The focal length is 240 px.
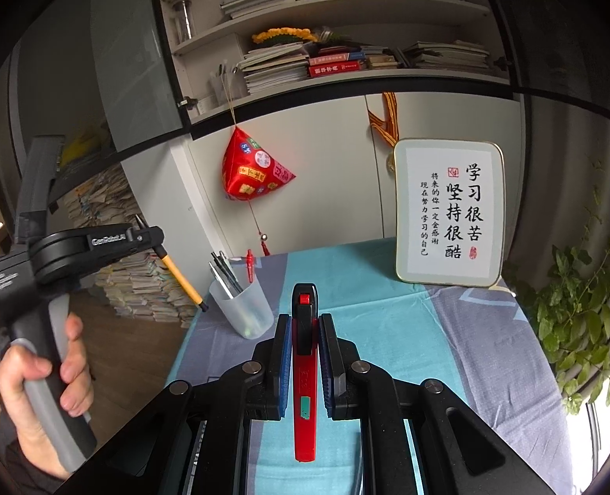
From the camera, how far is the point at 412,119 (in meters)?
0.53

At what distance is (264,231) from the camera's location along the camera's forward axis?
0.78 meters

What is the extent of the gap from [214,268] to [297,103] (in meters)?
0.48

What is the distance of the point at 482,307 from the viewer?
0.30 meters

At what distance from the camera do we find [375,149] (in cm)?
59.5

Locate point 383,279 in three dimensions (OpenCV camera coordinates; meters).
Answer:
(0.140, 0.056, 0.410)

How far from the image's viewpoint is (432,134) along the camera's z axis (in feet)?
1.78

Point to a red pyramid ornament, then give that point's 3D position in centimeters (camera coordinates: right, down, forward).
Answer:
(253, 171), at (-12.2, -18.0, 54.2)

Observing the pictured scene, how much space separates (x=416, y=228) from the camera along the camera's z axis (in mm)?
365

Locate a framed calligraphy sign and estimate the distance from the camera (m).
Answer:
(448, 212), 0.336 m

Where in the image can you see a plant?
(579, 316)

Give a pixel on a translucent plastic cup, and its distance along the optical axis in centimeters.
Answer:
(243, 308), 33.2 centimeters

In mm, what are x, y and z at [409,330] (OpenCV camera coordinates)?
(151, 118, 309)

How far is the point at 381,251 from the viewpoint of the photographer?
1.565 ft

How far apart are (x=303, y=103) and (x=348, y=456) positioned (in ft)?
2.36

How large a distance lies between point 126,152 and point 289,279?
465mm

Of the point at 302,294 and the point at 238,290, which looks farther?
the point at 238,290

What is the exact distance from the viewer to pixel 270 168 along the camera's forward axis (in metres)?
0.58

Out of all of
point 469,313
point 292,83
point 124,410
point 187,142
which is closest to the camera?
point 469,313

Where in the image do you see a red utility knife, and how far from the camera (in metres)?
(304, 366), 0.108 metres

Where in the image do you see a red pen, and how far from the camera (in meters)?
(249, 264), 0.322 meters

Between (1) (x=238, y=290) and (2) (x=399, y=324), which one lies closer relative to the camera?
(2) (x=399, y=324)

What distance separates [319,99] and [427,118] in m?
0.30
